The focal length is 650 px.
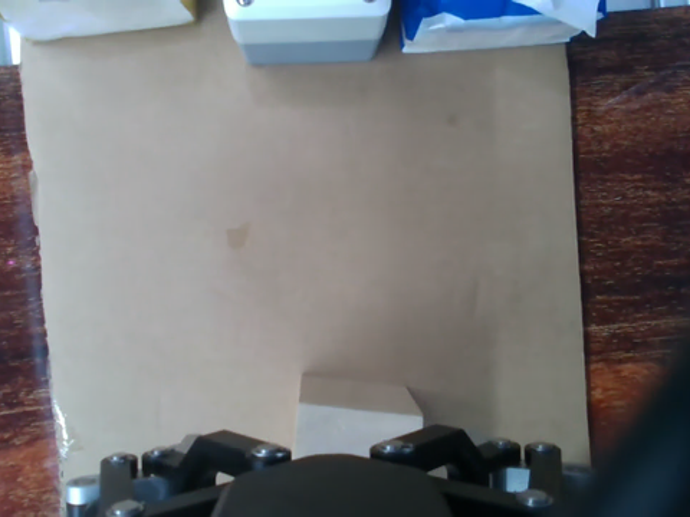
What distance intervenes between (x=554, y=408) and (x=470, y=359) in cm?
5.5

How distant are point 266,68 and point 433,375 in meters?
0.19

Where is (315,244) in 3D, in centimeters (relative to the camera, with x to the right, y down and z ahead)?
(-1.6, -0.7, 35.3)

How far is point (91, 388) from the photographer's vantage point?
350 mm

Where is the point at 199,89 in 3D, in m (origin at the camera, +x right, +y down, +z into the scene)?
(-0.078, -0.090, 0.346)

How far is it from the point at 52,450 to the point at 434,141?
10.50 inches

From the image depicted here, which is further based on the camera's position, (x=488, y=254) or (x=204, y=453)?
(x=488, y=254)

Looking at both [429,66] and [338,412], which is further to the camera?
[429,66]

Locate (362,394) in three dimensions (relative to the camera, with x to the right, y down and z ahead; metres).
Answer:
(0.009, 0.069, 0.331)

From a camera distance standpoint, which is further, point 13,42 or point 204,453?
point 13,42

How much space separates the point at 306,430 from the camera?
11.69 inches

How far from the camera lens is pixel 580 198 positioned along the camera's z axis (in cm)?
36.3

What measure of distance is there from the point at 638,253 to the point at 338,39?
20.4 centimetres

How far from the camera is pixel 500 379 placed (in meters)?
0.36

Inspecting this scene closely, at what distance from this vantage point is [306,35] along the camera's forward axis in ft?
0.99

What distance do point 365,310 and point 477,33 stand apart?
15.6 cm

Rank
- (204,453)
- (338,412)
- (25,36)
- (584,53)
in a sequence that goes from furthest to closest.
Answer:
(584,53), (25,36), (338,412), (204,453)

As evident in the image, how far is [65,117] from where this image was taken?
344 mm

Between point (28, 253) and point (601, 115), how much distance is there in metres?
0.32

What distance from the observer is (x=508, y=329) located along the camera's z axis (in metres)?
0.36

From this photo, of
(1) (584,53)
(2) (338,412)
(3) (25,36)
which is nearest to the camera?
(2) (338,412)

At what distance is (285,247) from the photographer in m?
0.35

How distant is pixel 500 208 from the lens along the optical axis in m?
0.36
